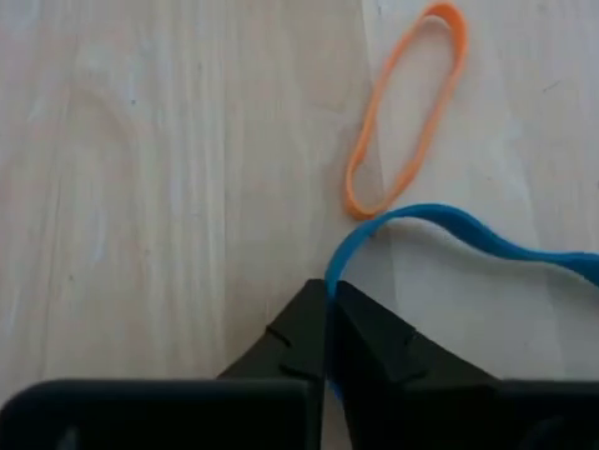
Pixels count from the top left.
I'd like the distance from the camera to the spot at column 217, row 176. Around 10.5 cm
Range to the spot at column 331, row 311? Around 9.1 cm
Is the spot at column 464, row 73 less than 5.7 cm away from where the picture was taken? No
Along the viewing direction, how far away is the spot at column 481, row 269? Around 11.0 cm
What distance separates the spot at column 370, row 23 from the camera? Around 12.3 cm
